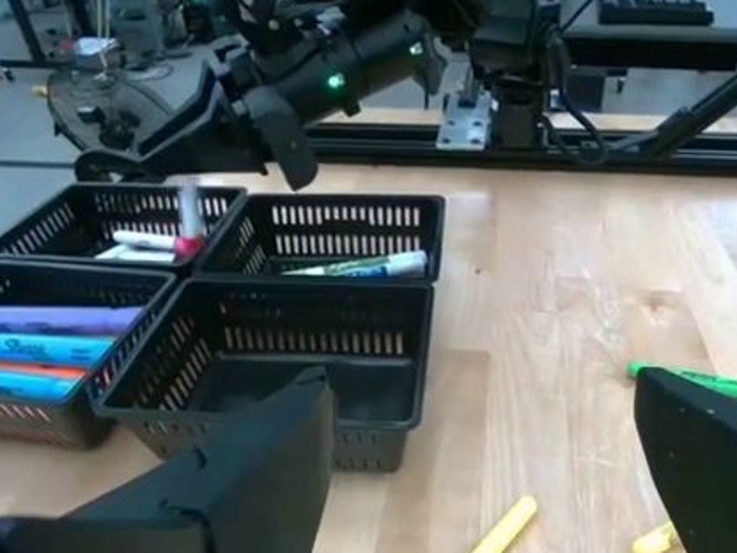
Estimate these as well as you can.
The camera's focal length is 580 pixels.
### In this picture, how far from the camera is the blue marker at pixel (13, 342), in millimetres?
357 millimetres

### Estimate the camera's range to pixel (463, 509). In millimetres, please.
273 millimetres

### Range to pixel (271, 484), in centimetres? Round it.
8 centimetres

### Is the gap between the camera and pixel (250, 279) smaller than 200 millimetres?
No

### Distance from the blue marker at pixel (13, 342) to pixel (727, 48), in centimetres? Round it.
88 centimetres

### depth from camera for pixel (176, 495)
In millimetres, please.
64 millimetres

